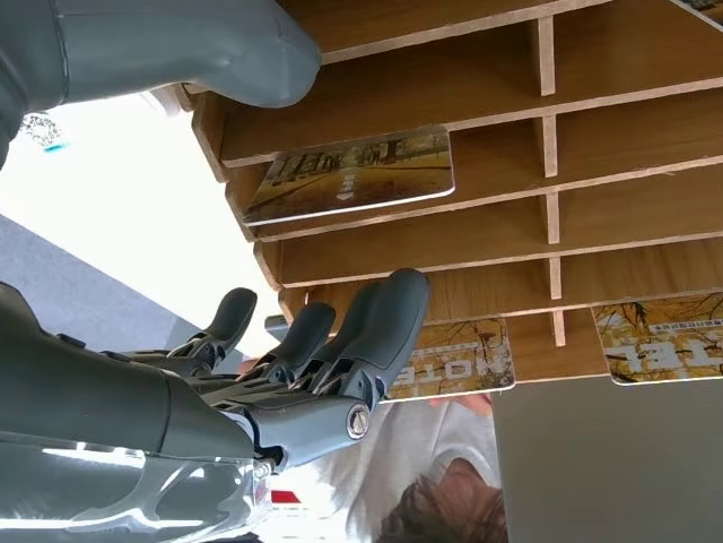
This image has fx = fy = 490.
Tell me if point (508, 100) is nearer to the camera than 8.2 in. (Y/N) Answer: Y
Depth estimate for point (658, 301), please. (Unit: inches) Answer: 6.8 in
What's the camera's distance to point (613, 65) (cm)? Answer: 13.3 cm
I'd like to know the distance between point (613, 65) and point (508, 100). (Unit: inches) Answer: 1.1 in
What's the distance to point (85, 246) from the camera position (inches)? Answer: 13.9 in
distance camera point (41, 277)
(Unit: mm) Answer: 1945 mm
